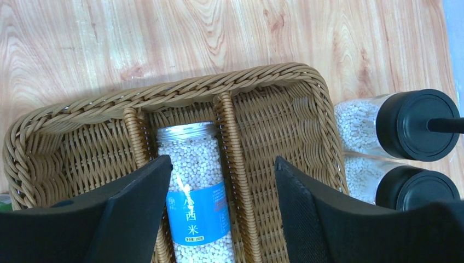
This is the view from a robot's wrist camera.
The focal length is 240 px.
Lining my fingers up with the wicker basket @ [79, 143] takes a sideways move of 15.3 cm to the left.
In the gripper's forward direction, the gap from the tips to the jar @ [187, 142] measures 4.7 cm.
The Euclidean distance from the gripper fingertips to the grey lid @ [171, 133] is 7.6 cm.
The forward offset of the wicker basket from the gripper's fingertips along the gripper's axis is 6.7 cm.
